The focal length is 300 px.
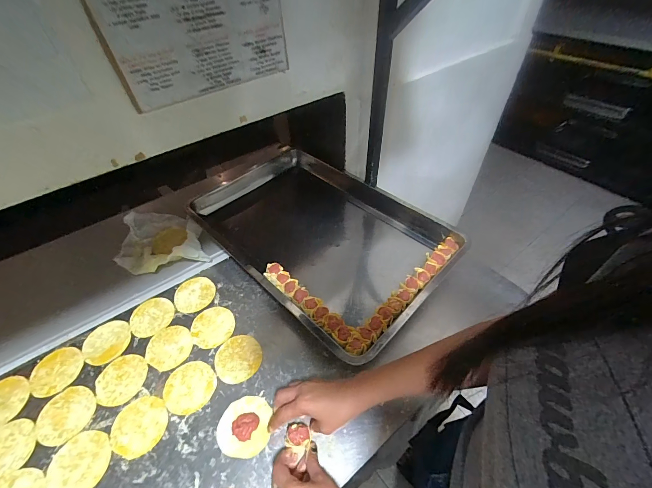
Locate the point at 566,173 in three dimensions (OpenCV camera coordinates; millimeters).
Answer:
(1669, -487, 2090)

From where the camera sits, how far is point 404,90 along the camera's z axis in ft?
2.64

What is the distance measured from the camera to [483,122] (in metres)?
1.20

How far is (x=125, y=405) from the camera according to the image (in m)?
0.49

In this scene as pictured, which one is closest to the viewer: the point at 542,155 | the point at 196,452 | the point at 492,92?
the point at 196,452

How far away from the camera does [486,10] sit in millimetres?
737

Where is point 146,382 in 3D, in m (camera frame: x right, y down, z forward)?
(-0.307, 0.237, 0.514)

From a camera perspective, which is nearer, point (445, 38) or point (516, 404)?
point (516, 404)

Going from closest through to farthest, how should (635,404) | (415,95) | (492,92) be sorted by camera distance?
(635,404) < (415,95) < (492,92)

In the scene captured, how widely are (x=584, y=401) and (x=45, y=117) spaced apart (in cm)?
64.0

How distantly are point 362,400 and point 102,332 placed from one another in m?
0.52

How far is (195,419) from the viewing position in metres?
0.47

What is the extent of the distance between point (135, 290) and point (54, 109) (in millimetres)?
377

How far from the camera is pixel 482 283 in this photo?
63.0 centimetres

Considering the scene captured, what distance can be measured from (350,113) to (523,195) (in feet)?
5.85

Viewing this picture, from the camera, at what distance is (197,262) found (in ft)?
2.28

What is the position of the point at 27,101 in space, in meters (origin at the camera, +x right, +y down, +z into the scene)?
(-0.391, -0.186, 0.394)

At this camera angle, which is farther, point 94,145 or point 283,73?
point 283,73

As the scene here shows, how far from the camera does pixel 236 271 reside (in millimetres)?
668

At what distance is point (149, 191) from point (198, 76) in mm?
497

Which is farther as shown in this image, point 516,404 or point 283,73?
point 283,73

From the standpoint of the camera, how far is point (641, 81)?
1.64 metres

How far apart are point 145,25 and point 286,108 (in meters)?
0.27
